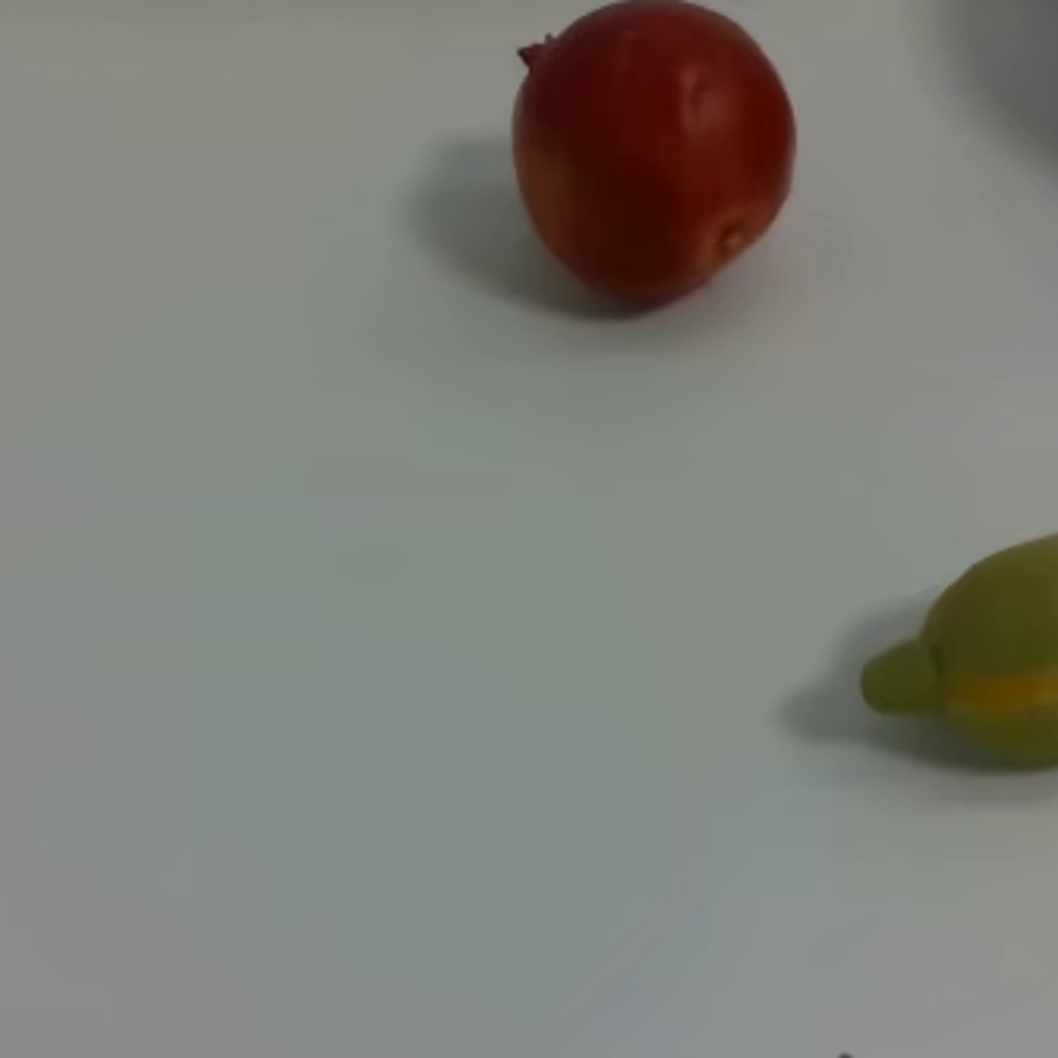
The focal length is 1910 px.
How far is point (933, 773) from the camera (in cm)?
38.9
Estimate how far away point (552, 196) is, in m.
0.452
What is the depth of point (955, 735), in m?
0.394
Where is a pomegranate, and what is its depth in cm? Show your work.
Location: (653, 108)
Endpoints: (525, 209), (779, 82)
Size in pixels = sqrt((779 - 525)^2 + (209 - 82)^2) = 284 px
Real size: about 6.6 cm
Distance = focal length * real size / size in pixels = 1910 * 6.6 / 284 = 44.4 cm
